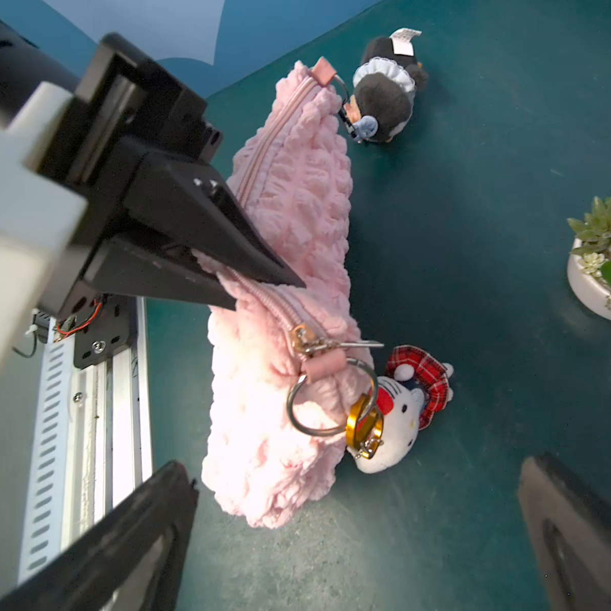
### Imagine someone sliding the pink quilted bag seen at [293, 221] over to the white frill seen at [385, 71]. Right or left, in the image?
right

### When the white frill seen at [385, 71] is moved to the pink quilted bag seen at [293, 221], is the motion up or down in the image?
down

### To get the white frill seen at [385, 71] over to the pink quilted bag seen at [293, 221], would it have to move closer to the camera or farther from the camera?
closer

